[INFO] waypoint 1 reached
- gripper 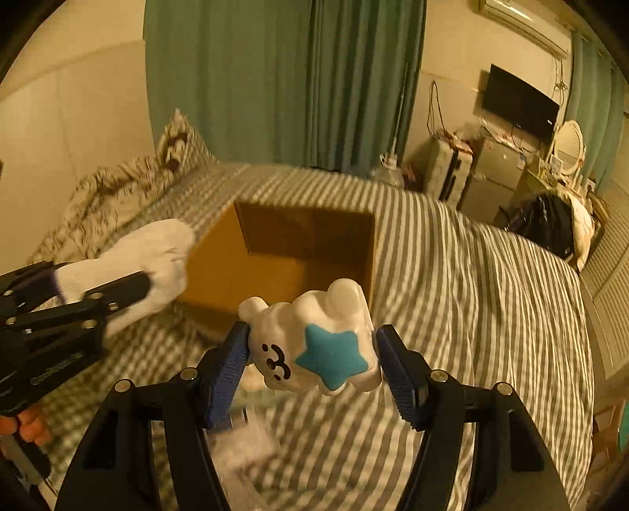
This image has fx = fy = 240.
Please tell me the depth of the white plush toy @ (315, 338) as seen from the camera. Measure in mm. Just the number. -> 93
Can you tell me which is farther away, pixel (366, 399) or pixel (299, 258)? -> pixel (299, 258)
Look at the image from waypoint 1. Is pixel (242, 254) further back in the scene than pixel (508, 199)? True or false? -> false
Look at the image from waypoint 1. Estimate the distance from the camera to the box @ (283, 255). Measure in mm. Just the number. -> 402
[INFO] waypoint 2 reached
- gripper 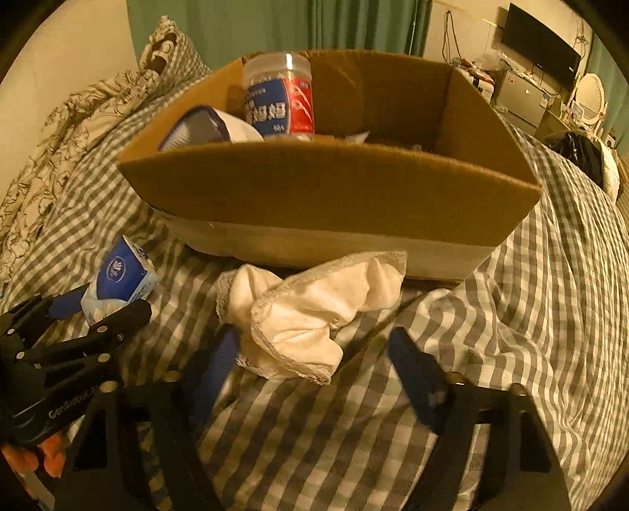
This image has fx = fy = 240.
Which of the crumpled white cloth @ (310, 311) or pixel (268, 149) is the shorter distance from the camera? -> pixel (268, 149)
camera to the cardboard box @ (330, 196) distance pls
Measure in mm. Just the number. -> 90
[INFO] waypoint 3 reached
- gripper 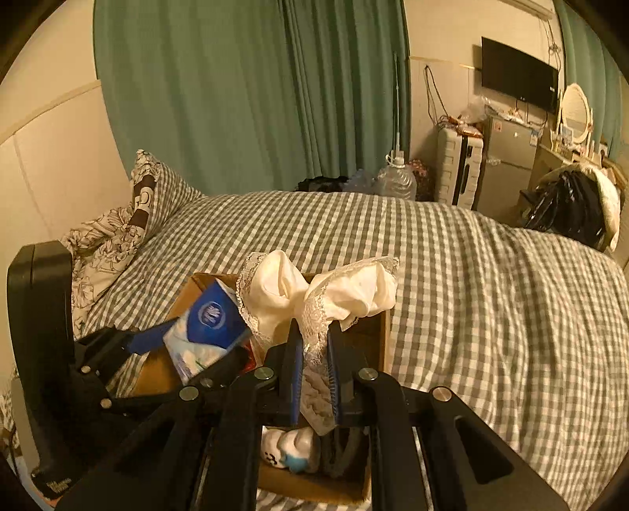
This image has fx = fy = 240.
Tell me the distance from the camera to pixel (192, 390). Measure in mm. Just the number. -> 67
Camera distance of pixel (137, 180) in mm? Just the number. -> 424
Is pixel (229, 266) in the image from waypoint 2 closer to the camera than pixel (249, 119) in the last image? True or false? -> true
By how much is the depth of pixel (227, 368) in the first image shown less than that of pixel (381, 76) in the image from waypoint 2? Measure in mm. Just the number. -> 91
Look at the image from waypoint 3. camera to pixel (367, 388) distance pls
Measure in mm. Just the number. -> 73
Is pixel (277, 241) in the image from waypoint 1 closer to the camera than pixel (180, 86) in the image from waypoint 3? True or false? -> true
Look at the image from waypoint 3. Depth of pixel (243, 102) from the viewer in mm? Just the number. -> 1128
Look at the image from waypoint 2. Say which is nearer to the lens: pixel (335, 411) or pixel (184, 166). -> pixel (184, 166)
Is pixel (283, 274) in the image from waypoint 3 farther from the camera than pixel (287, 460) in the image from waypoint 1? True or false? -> false
